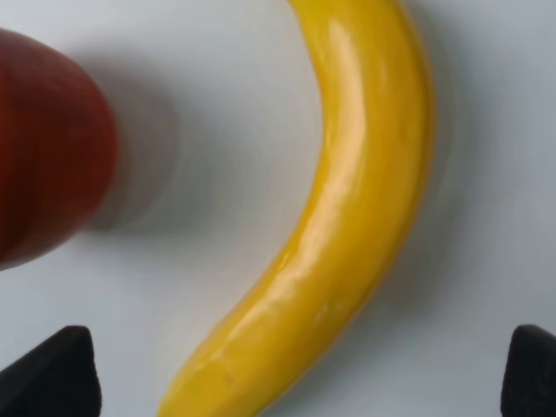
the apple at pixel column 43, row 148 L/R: Left.
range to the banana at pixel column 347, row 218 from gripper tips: 5.1 cm.
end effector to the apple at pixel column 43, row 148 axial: 4.6 cm.
